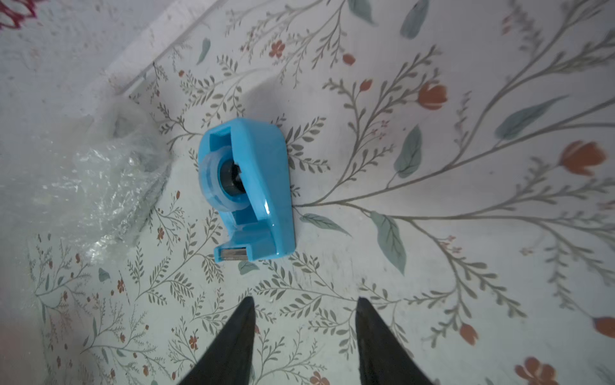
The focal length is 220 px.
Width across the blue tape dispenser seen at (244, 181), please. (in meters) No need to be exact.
0.06
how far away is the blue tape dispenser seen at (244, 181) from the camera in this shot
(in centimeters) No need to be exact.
15
